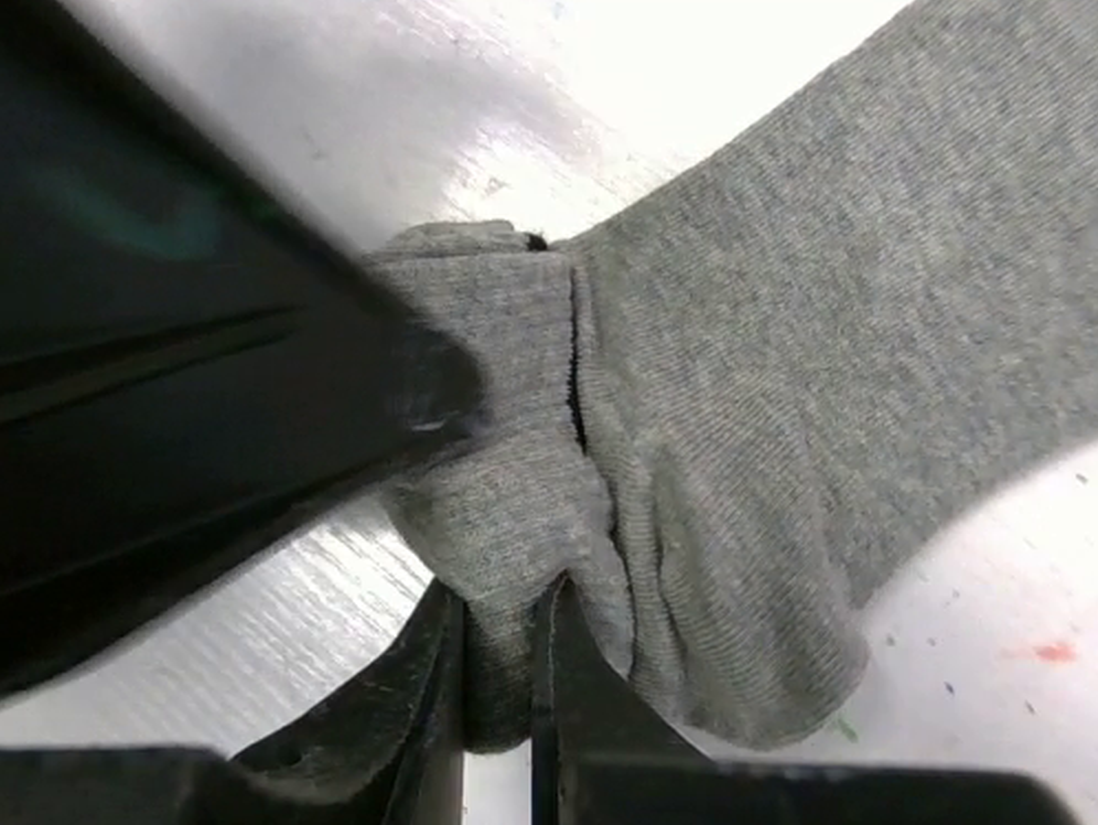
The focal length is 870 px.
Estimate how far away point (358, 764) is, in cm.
7.2
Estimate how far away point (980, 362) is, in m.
0.144
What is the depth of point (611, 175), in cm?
15.7
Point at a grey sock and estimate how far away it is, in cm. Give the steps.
Pixel: (953, 265)
Edges: (724, 148), (1008, 477)
Span in pixels = √((1008 − 724)² + (477 − 148)²) = 435 px
Physical span ≈ 7.4 cm
Depth = focal length × physical span / span in pixels = 870 × 7.4 / 435 = 14.8 cm
